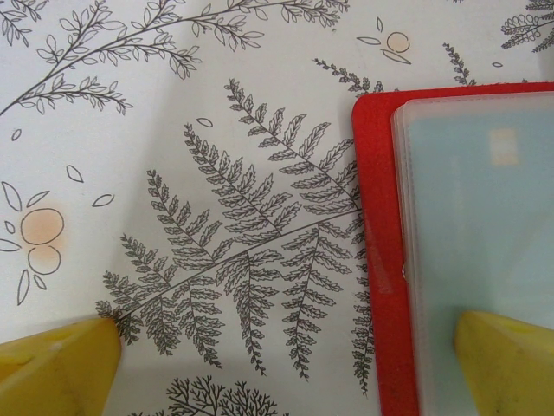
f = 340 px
Operator: Along the tool's pointing axis, how far past the tip is the teal credit card?
Robot: 0.9 inches
Operator: To get my fingers lined up with the teal credit card, which way and how far do I move sideways?
Robot: Right by 2.2 inches
Operator: I want to point straight at the teal credit card. In my camera view, up or down?
Robot: Up
